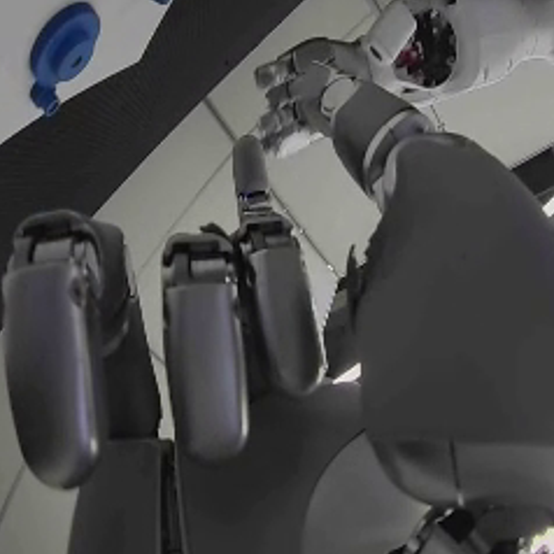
How far does the camera sit from the spot at 64,152?
36.2 cm
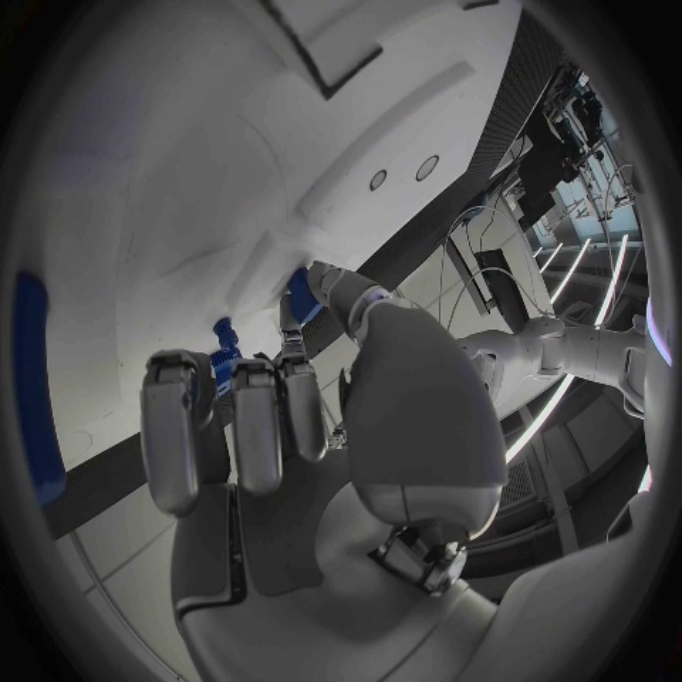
How far does the camera sit from the spot at 220,226?
6.6 cm
